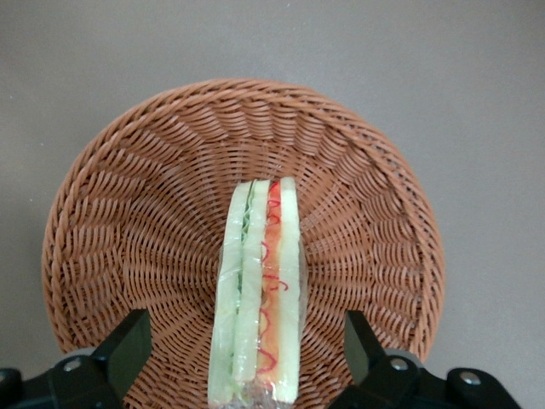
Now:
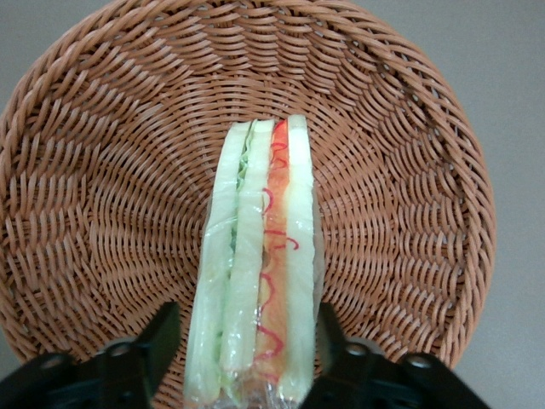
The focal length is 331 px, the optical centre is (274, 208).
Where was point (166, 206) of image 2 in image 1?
[185, 247]
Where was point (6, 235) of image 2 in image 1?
[63, 275]
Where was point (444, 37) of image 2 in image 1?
[406, 106]
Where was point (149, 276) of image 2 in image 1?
[171, 303]
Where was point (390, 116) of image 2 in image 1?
[361, 175]
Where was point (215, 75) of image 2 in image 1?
[222, 142]
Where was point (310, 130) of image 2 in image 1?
[299, 186]
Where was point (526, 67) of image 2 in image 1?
[474, 129]
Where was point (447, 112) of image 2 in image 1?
[404, 178]
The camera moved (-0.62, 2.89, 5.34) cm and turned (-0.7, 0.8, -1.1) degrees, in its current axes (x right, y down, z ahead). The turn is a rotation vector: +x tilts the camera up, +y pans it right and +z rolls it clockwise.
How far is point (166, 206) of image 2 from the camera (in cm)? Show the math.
In image 1: (185, 247)
Lens distortion: small
Corrected for the turn = (185, 247) rotated by (0.7, -0.8, 1.1) degrees = (179, 241)
Parallax in y = 241 − 206 = 35 px
Pixels from centre = 241 − 208 = 33 px
Depth = (focal length × move down − pixels from centre × move ahead) ÷ parallax = (331 × 2.89 − 33 × 5.34) ÷ 35 = (956.59 − 176.22) ÷ 35 = 780.37 ÷ 35 = 22.3 cm
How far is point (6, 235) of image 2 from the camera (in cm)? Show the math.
In image 1: (63, 275)
Lens distortion: small
Corrected for the turn = (63, 275) rotated by (0.7, -0.8, 1.1) degrees = (56, 267)
Parallax in x = 56 − 6 = 50 px
Pixels from centre = 56 − 274 = -218 px
Depth = (focal length × move right − pixels from centre × move ahead) ÷ parallax = (331 × (-0.62) − (-218) × 5.34) ÷ 50 = (-205.22 − (-1164.12)) ÷ 50 = 958.9 ÷ 50 = 19.2 cm
